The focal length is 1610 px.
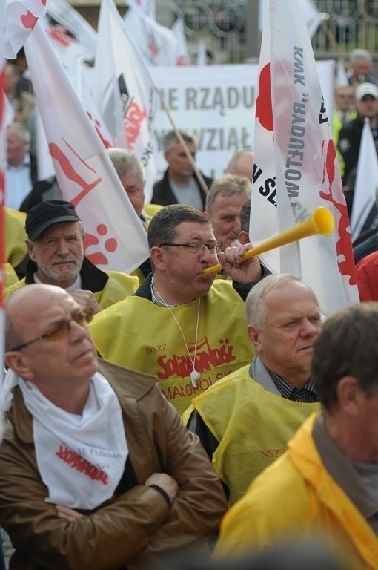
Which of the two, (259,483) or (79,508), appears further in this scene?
(79,508)

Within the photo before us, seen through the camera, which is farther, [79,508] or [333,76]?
[333,76]

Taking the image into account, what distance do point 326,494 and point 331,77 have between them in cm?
1154

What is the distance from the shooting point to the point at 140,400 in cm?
523

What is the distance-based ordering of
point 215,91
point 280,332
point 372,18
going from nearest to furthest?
point 280,332 < point 215,91 < point 372,18

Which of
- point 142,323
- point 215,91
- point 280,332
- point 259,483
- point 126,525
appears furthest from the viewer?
point 215,91

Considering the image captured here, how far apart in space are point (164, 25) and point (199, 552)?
2649 cm

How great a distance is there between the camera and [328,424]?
3.92 meters

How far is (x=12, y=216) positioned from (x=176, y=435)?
4.71 metres

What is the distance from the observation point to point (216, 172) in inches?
605

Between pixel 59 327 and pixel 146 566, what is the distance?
31.2 inches

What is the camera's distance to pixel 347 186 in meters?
14.7

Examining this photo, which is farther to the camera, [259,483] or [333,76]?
[333,76]

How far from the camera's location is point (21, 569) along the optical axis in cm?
511

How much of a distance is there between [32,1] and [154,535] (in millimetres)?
3280

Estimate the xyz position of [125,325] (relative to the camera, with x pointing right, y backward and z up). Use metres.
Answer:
(-0.28, -7.00, -0.18)

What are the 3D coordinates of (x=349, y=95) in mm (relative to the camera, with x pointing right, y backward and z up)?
(1957, -19609, 2310)

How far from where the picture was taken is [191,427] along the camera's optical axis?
583 centimetres

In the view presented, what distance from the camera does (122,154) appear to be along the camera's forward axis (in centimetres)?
1011

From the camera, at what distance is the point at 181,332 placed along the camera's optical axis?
6992mm

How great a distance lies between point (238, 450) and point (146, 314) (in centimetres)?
159

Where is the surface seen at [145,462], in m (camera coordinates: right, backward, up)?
(-0.14, -5.13, -0.56)

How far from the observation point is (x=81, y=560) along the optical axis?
4818 mm
